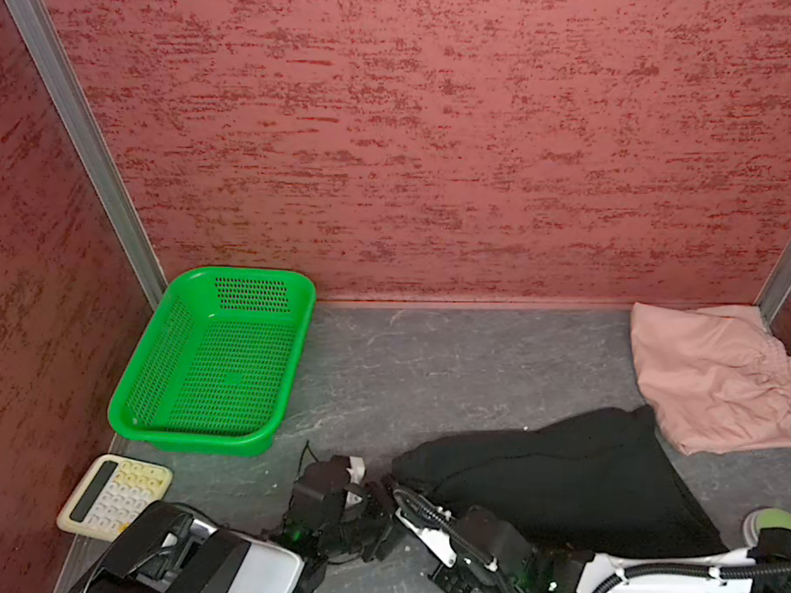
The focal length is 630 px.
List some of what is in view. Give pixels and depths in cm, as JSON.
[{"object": "pink shorts", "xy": [711, 377], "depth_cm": 108.7}, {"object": "green plastic basket", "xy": [216, 364], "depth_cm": 113.6}]
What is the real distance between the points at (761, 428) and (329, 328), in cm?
77.4
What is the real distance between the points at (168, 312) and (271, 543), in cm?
61.8
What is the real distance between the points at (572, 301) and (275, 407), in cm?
63.4
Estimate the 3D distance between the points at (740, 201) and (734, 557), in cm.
77.9
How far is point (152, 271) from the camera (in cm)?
117.9
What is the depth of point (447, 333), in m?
1.198
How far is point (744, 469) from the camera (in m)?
1.013
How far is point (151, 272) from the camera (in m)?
1.179
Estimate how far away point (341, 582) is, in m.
0.892
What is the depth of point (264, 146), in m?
1.001
